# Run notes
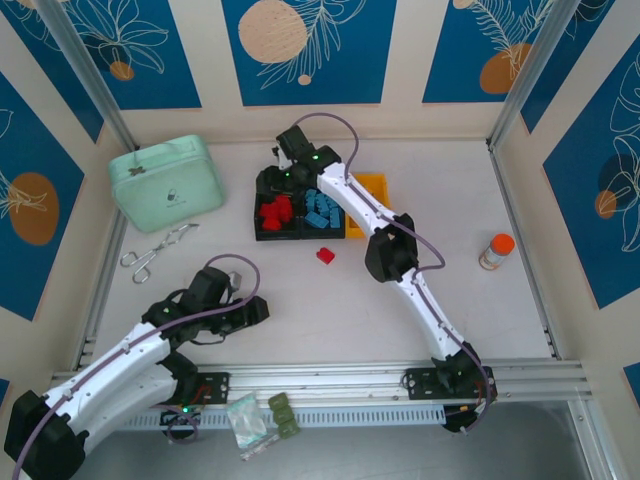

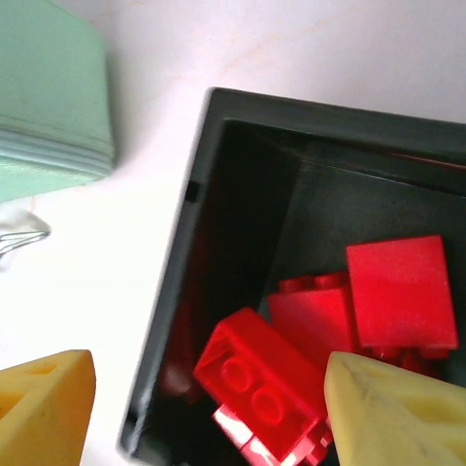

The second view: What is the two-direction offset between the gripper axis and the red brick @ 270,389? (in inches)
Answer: right by 0.9 inches, down by 1.6 inches
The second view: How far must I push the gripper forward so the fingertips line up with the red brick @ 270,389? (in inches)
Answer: 1.2 inches
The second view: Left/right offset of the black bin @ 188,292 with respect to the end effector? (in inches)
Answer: left by 0.3 inches
